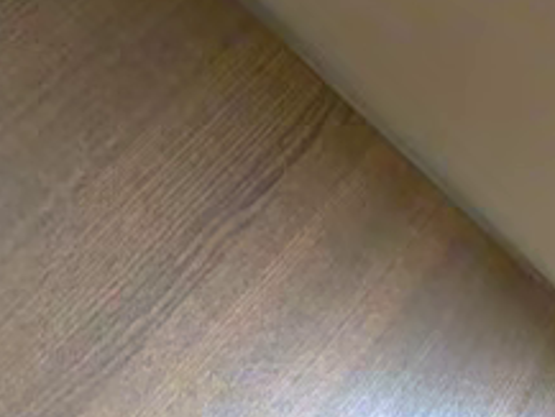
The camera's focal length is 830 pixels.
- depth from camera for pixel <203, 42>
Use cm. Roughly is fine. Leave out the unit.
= 52
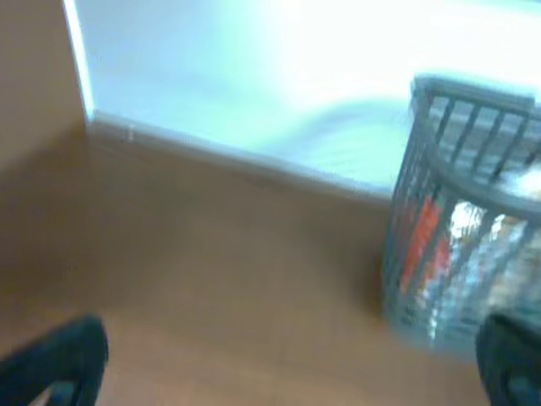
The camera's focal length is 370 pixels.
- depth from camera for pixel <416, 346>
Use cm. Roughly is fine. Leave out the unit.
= 47
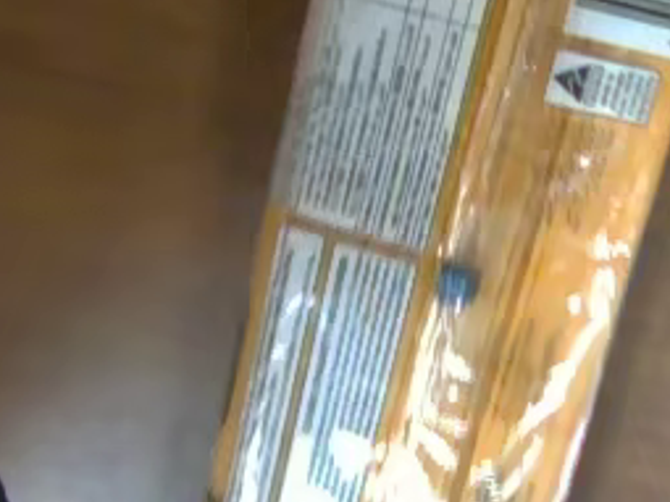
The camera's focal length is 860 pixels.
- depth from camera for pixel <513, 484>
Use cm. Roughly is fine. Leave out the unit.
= 20
